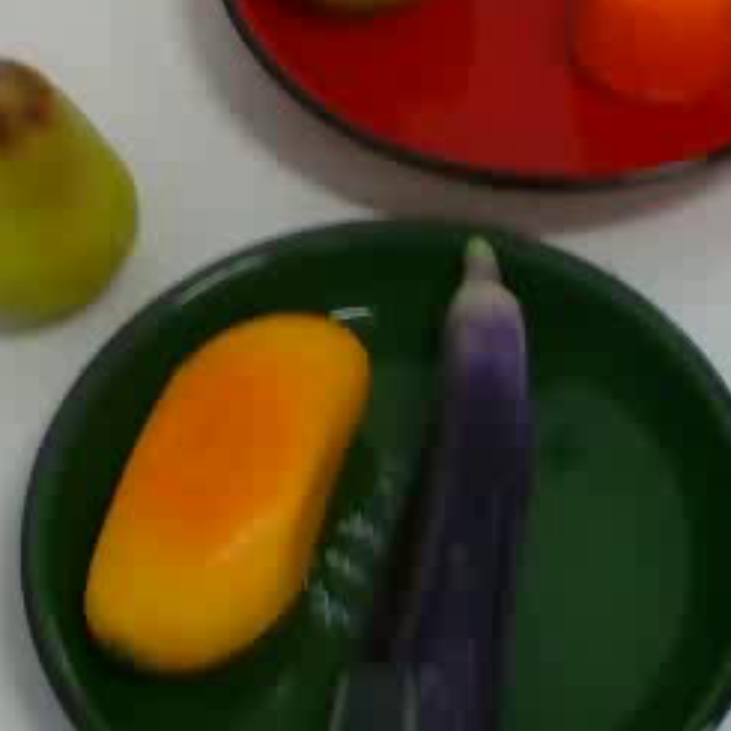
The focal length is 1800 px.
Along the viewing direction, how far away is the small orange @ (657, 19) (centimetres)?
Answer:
Around 61.6 cm.
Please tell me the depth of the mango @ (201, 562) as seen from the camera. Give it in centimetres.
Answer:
Around 50.1 cm.
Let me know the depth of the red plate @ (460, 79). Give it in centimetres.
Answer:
Around 65.0 cm.
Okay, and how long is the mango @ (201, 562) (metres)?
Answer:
Around 0.116 m.
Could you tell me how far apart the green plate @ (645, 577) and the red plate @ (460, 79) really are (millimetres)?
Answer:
Around 209 mm.
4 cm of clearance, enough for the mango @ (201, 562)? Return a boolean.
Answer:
False
